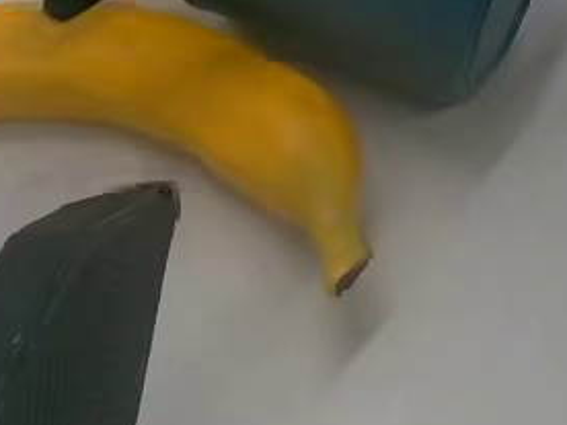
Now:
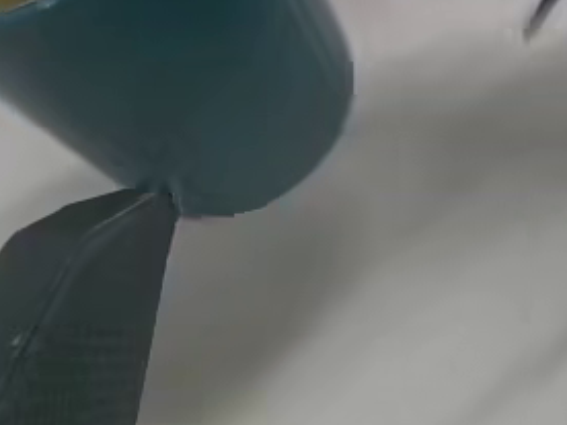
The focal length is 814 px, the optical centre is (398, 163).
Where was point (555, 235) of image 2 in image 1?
out of view
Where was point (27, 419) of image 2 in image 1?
on the gripper
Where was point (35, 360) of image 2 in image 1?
on the gripper
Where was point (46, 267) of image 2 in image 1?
on the gripper
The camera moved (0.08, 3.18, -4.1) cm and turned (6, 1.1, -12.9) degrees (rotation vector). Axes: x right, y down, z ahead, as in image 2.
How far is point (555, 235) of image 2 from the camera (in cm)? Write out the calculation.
Match in image 1: out of view, so can't triangulate
Depth by eye ≈ 27.8 cm
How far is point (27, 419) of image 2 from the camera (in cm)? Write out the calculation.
Match in image 1: it moves with the camera, so can't triangulate
Depth by eye ≈ 6.2 cm
